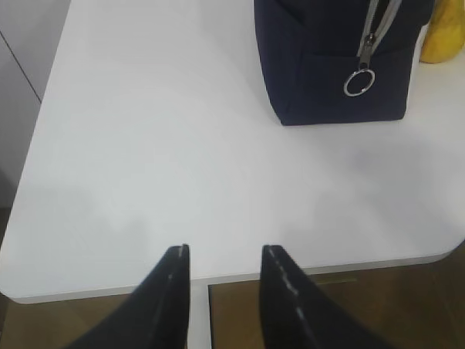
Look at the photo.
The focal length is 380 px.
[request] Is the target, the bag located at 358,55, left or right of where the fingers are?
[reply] right
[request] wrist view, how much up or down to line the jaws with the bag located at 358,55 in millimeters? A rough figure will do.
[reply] up 50
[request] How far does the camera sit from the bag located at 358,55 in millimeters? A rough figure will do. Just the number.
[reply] 357
